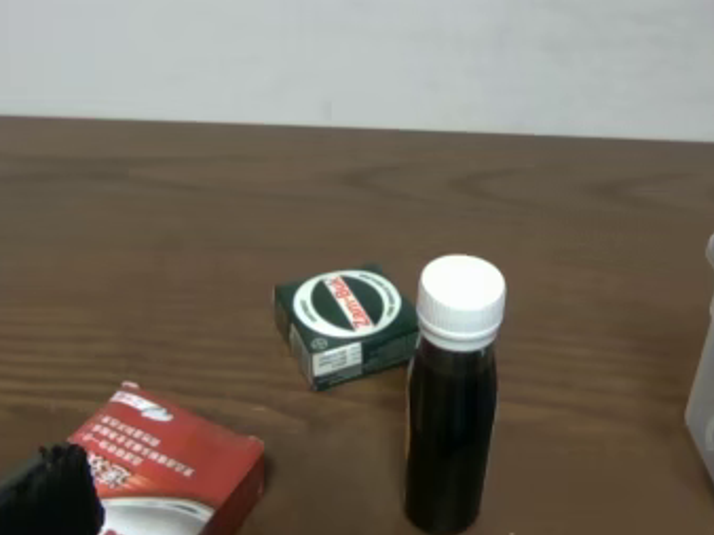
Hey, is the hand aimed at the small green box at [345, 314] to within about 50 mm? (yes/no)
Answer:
no
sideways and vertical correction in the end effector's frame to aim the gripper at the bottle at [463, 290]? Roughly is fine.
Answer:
right 0.02 m, then down 0.05 m
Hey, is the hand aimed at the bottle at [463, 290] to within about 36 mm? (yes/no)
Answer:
no
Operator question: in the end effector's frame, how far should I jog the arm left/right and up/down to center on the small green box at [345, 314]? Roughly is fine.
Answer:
left 0.03 m, then down 0.12 m
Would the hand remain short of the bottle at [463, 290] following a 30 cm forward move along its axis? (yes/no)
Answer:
no
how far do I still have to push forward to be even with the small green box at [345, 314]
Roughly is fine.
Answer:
around 0.23 m
